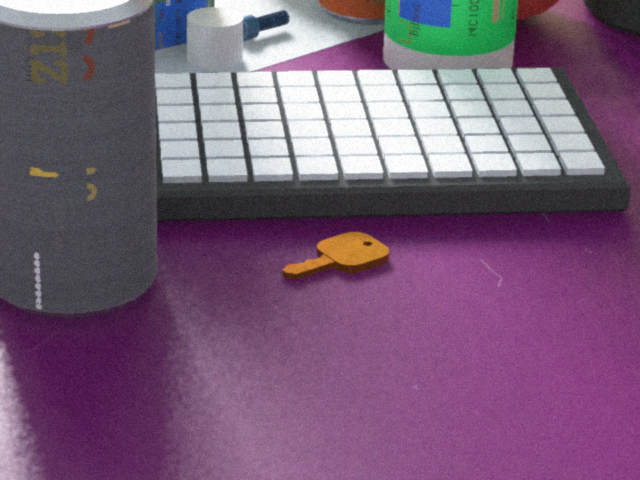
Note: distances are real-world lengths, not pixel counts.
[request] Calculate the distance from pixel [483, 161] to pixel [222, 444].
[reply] Just about 22.1 cm.
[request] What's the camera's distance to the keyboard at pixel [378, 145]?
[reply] 84.3 cm.
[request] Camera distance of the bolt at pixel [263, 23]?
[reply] It's about 98.7 cm away.
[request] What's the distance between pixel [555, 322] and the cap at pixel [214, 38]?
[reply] Best guess: 28.1 cm.
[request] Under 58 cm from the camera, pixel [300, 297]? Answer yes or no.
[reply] no
